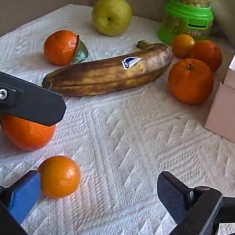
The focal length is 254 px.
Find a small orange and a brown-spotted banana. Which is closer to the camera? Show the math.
Small orange: pixel (60, 177), depth ≈ 16.4 cm
Brown-spotted banana: pixel (112, 75), depth ≈ 24.6 cm
Compare the depths: 16.4 < 24.6
Answer: small orange
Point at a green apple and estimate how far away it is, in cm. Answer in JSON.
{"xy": [111, 15], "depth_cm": 34.3}
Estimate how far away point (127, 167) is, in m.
0.196
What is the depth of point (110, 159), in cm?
20.1
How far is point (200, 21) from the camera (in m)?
0.322
